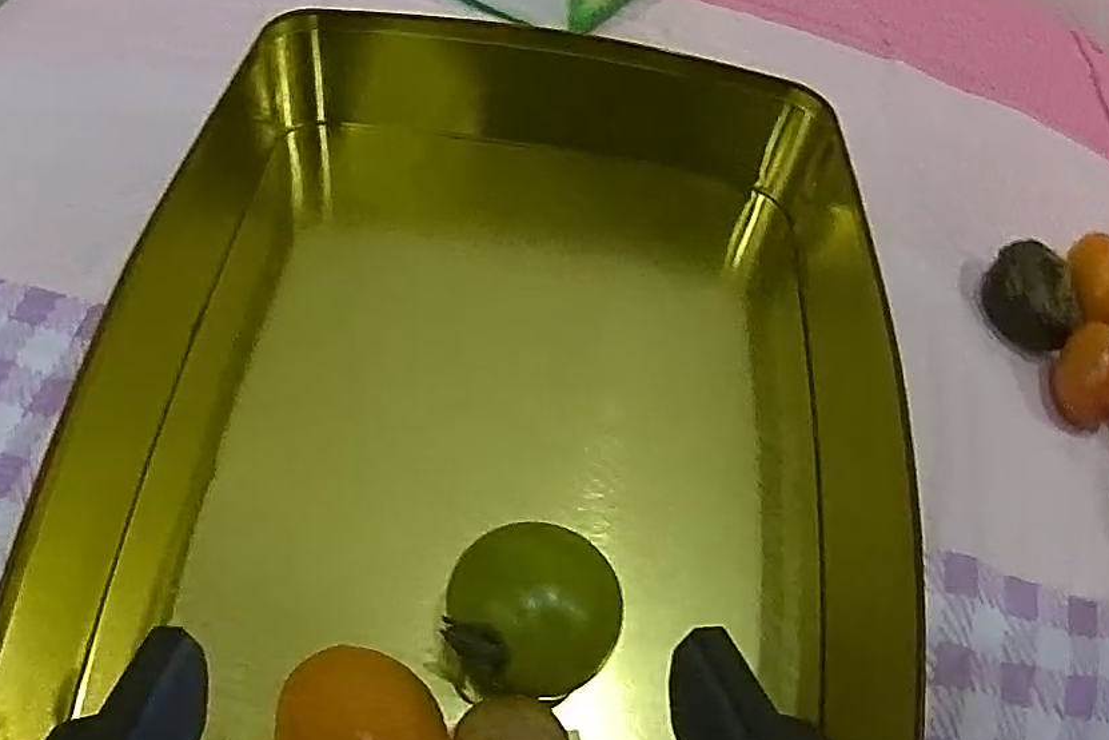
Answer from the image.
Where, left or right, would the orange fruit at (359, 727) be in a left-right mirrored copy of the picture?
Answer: right
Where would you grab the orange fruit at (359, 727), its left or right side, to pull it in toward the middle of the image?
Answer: right
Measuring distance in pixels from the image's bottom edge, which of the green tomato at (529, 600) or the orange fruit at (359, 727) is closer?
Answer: the orange fruit
